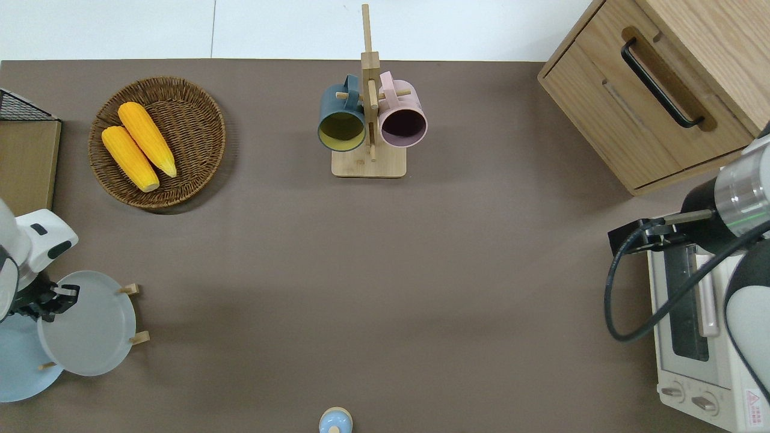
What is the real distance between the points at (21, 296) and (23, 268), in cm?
6.7
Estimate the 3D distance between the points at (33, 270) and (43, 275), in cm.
5.4
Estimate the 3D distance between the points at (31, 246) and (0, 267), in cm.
10.4
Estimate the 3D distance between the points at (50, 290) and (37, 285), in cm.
3.8
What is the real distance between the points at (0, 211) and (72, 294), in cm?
22.4
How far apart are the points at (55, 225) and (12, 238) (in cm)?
9.1
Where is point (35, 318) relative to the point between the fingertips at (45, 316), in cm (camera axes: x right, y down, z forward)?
0.3, -0.2, -2.4
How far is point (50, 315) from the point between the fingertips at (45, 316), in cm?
2.5
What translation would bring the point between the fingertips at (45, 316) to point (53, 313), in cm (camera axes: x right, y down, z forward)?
2.6, -0.8, -1.6
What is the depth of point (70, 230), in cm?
57.3
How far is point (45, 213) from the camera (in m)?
0.572
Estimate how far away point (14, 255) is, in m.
0.496
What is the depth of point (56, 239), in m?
0.555
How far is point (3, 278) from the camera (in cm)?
43.7
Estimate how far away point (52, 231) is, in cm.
55.9
